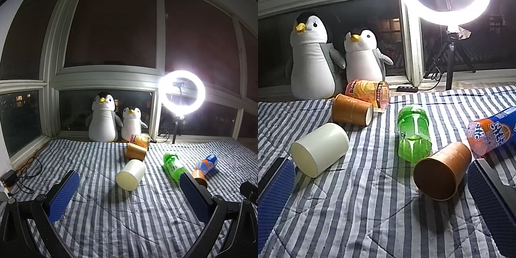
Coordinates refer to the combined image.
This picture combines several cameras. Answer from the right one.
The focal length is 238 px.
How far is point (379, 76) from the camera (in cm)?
75.7
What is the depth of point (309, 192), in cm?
37.0
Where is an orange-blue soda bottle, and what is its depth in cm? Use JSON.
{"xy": [496, 130], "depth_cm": 38.7}
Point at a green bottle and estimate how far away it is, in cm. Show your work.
Pixel: (413, 133)
Opposite edges: (398, 134), (430, 134)
Apparent size = 430 − 398 = 32 px
Real size ≈ 5.6 cm
Distance from the camera = focal length × real size ÷ apparent size = 238 × 5.6 ÷ 32 = 41.6 cm
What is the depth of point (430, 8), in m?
0.643
